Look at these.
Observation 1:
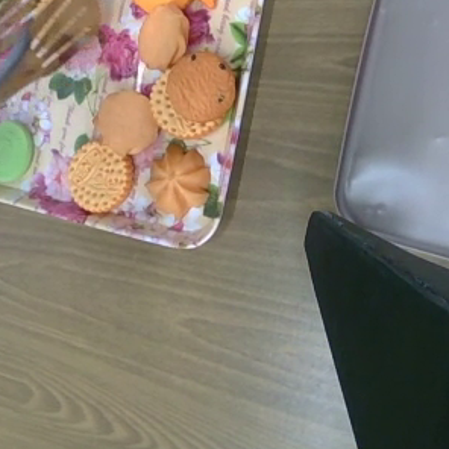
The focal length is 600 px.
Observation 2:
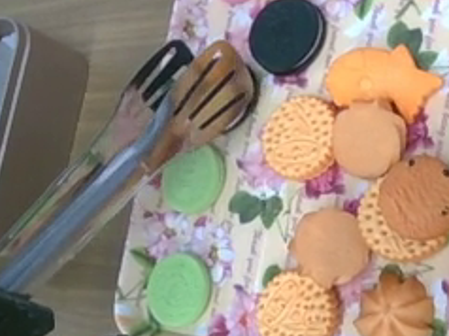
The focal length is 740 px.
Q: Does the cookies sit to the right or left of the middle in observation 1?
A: left
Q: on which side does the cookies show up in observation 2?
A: right
